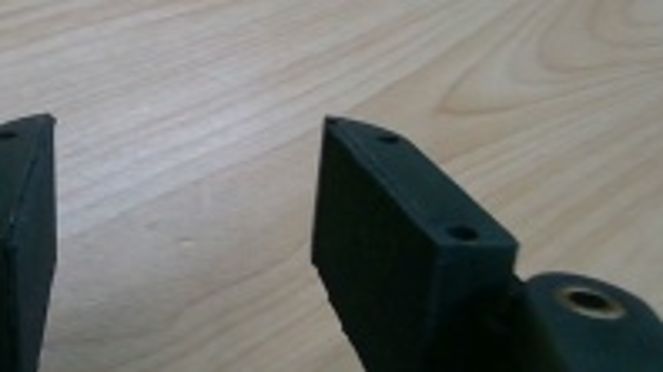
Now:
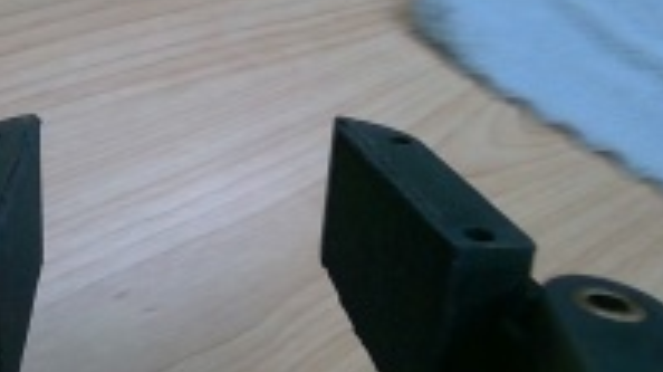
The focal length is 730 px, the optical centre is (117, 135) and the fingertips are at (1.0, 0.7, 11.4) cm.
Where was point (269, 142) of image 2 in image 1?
[295, 71]
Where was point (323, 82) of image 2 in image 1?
[346, 11]
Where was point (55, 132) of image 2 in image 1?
[77, 57]
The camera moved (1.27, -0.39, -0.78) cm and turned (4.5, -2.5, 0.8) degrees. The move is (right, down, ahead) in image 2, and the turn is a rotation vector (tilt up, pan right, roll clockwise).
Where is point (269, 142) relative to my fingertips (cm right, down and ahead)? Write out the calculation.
Same point in image 1: (295, 71)
Lens distortion: small
Without the rotation = (295, 71) rotated by (-4.5, 2.5, -0.8) degrees = (328, 125)
Parallax in x = 328 - 269 = 59 px
Pixels from centre = 328 - 117 = 211 px
Depth = (focal length · move right - pixels from centre · move ahead) / parallax = (730 · 1.27 - 211 · (-0.78)) / 59 = (927.1 - (-164.58)) / 59 = 1091.68 / 59 = 18.5 cm
Right of the camera = (x - centre x) · depth / focal length = (269 - 117) · 18.5 / 730 = 3.9 cm
Down from the camera = (y - centre y) · depth / focal length = (142 - 135) · 18.5 / 730 = 0.2 cm
From the fingertips = (right, down, depth) - fingertips = (3.9, 0.2, 18.5) - (1.0, 0.7, 11.4) = (2.9, -0.5, 7.1) cm
If I closed now, would that point be between the fingertips? no
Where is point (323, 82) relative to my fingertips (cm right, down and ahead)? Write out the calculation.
Same point in image 1: (346, 11)
Lens distortion: small
Without the rotation = (346, 11) rotated by (-4.5, 2.5, -0.8) degrees = (378, 65)
Parallax in x = 378 - 323 = 55 px
Pixels from centre = 378 - 117 = 261 px
Depth = (focal length · move right - pixels from centre · move ahead) / parallax = (730 · 1.27 - 261 · (-0.78)) / 55 = (927.1 - (-203.58)) / 55 = 1130.68 / 55 = 20.6 cm
Right of the camera = (x - centre x) · depth / focal length = (323 - 117) · 20.6 / 730 = 5.8 cm
Down from the camera = (y - centre y) · depth / focal length = (82 - 135) · 20.6 / 730 = -1.5 cm
From the fingertips = (right, down, depth) - fingertips = (5.8, -1.5, 20.6) - (1.0, 0.7, 11.4) = (4.8, -2.2, 9.2) cm
If I closed now, would that point be between the fingertips? no
